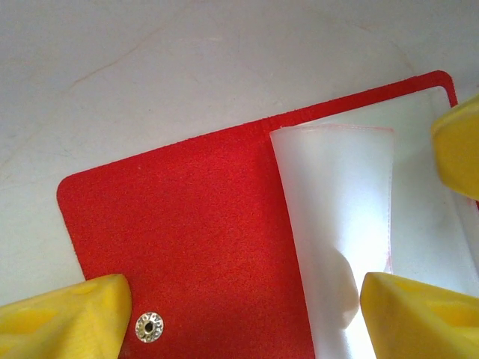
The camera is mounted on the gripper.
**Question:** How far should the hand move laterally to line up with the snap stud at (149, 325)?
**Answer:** Left 3.1cm.

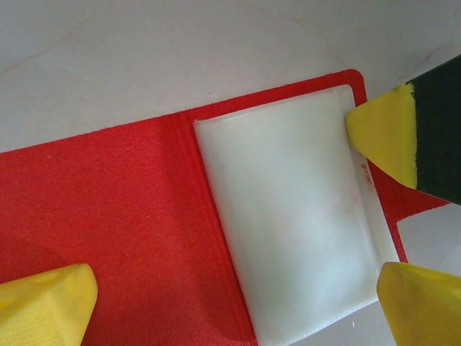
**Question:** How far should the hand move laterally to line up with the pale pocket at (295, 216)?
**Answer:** Right 2.7cm.

